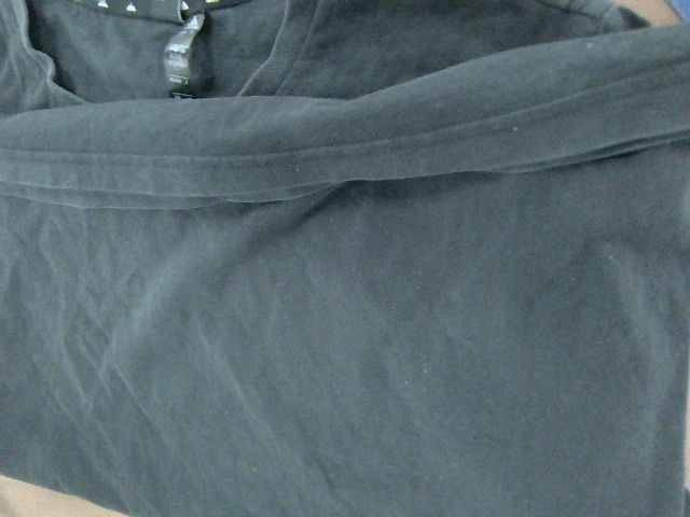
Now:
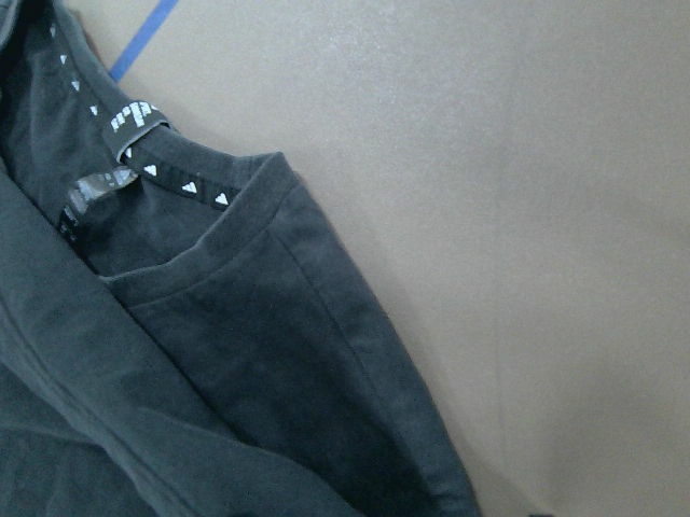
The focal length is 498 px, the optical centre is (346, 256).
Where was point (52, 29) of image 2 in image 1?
out of view
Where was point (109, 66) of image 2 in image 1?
out of view
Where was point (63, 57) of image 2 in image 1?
out of view
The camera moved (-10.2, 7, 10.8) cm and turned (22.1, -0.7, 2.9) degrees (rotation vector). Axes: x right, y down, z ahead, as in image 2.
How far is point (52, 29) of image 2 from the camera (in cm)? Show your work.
Same point in image 1: out of view, so can't triangulate
Estimated depth ≈ 26.5 cm
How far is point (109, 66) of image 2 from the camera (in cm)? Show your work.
Same point in image 1: out of view, so can't triangulate
Estimated depth ≈ 24.7 cm
